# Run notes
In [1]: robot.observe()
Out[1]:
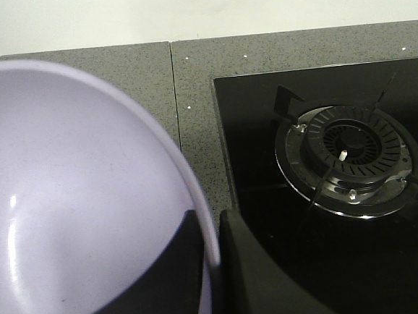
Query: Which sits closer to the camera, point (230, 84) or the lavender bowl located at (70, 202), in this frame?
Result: the lavender bowl located at (70, 202)
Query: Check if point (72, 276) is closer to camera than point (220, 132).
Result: yes
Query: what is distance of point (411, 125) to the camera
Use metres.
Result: 0.483 m
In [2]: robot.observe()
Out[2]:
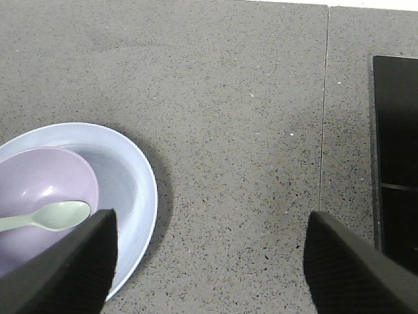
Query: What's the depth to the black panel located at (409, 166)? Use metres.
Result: 0.393 m
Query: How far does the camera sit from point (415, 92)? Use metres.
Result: 0.446 m
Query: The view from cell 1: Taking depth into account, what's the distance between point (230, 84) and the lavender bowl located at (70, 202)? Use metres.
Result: 0.397 m
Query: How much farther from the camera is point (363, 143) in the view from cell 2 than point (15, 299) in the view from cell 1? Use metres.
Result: 0.247 m
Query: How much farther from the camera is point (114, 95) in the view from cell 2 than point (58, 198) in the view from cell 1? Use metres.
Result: 0.304 m
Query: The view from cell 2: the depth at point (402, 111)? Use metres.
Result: 0.433 m
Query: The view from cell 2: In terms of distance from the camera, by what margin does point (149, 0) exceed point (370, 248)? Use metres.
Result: 0.503 m
